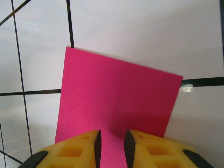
### Estimate how far from the lens the spot at (134, 136) is. Measure in cm. A rough figure will do. Don't use digits.
Eight centimetres.

### how far away is the paper at (115, 94) from the spot at (38, 36)
Measure in cm. A rough figure will do. Don't use digits.
Eleven centimetres.

### distance from camera to the paper at (115, 94), in cm? A rough figure will do. Don't use digits.
Ten centimetres.

### Estimate depth: the spot at (217, 53). Measure in cm. A rough figure will do. Don't use digits.
Six centimetres.

### Judge whether the spot at (62, 41) lies more than 6 centimetres away from the camera. Answer yes or no.
Yes.

### Say how much deeper the spot at (38, 36) sits than the spot at (148, 32). Measure in cm. A rough figure will do. Don't use digits.
Six centimetres.

### Which is farther out, the spot at (69, 50) or the spot at (119, 85)?
The spot at (69, 50).

### Measure the straight-line distance from the spot at (62, 41) to the spot at (119, 85). Measure in cm. A rough figure will do. Don't use digits.
Seven centimetres.

